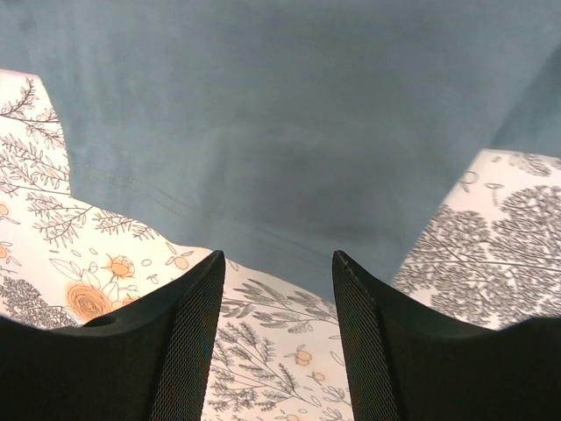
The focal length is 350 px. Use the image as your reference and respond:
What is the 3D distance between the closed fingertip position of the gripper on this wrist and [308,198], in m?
0.039

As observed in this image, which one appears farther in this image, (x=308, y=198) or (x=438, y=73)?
(x=308, y=198)

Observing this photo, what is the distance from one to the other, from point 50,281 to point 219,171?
0.570 ft

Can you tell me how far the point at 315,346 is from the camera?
0.217 meters

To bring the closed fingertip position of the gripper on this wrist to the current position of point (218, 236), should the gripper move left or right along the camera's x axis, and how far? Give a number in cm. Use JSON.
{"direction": "left", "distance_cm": 3.4}

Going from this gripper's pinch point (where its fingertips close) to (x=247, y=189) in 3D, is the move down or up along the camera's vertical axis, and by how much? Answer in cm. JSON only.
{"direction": "up", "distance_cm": 3.2}

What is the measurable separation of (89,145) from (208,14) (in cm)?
9.8

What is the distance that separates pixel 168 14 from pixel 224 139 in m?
0.059

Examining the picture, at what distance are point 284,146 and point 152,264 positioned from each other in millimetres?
119

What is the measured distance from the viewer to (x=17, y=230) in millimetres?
235

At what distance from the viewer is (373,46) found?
0.445 feet

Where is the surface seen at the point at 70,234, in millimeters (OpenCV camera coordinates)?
(-139, 13, 225)

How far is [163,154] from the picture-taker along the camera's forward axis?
181 mm

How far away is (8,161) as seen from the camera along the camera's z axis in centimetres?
20.9

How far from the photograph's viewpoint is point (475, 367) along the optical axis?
0.045 meters

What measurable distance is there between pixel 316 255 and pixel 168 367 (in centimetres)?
11.9

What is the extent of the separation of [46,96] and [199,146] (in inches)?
3.55

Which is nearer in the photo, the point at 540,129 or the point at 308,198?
the point at 540,129

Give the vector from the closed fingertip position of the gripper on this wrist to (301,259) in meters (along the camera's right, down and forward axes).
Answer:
(0.013, 0.005, 0.040)

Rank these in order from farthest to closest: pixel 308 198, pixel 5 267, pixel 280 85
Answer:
pixel 5 267 → pixel 308 198 → pixel 280 85

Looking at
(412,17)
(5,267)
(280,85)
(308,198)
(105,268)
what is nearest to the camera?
(412,17)

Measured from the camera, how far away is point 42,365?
0.042m

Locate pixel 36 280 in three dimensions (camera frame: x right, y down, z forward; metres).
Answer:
(-0.183, 0.049, 0.256)

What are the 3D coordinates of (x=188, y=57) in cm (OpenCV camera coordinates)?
(-4.2, -7.1, 15.5)

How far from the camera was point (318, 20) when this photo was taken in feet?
0.447

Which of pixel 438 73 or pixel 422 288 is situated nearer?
pixel 438 73

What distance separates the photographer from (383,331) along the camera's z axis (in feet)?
0.242
